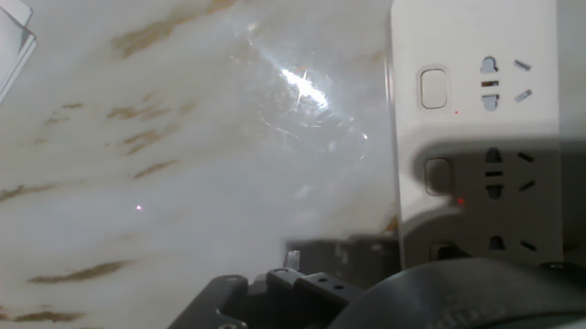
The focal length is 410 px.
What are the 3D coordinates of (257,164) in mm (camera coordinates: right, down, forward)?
(-24, -1, 245)

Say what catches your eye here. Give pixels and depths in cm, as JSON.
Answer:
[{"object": "buttons", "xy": [433, 89], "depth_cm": 20.3}, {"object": "power strip", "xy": [541, 91], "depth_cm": 19.7}, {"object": "small red light", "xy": [461, 201], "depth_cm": 20.6}]

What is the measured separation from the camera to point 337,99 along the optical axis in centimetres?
23.6

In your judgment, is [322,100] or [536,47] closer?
[536,47]

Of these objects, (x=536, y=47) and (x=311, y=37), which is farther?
(x=311, y=37)

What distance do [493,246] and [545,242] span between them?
24mm

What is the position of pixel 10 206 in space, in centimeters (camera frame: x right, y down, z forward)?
(-18.6, 2.6, 26.7)

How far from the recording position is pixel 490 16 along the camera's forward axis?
197 millimetres

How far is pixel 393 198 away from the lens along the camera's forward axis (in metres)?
0.237

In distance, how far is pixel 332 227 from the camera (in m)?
0.243

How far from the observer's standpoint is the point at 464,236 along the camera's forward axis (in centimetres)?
20.7

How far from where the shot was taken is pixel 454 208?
20.7cm

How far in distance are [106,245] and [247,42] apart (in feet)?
0.503

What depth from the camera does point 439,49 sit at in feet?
0.659

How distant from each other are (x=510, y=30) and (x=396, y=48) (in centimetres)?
5.3

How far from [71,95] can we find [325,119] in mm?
156

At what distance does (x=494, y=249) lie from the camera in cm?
20.7
